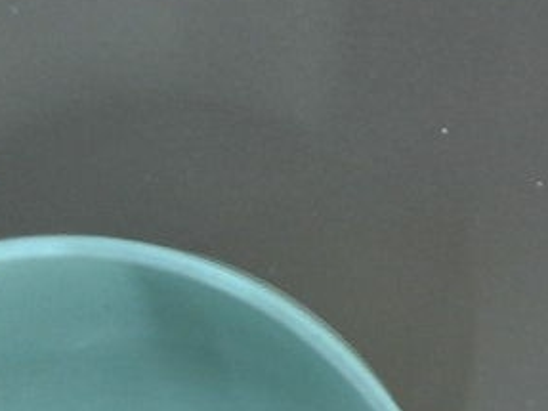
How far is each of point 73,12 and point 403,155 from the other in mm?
80

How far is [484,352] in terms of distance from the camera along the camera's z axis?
196 mm

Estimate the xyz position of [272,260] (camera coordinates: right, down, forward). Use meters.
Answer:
(0.000, 0.012, 0.202)

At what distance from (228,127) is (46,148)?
41 mm

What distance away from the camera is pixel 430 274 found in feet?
0.64

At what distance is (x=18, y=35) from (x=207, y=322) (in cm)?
7.8

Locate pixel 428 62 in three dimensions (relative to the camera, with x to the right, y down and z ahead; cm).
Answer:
(3.4, -3.1, 19.1)

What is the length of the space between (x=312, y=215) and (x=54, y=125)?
0.200 ft

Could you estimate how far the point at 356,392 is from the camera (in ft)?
0.50

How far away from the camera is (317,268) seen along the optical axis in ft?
0.66

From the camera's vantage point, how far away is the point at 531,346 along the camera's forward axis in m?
0.19

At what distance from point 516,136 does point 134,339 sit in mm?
94

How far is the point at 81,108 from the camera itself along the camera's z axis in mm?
205

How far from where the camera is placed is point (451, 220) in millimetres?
194

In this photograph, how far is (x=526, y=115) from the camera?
0.19 metres

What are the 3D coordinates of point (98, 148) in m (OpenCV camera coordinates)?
(-0.039, -0.013, 0.205)

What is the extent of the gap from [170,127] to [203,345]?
4.8 centimetres

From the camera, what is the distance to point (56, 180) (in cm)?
20.8
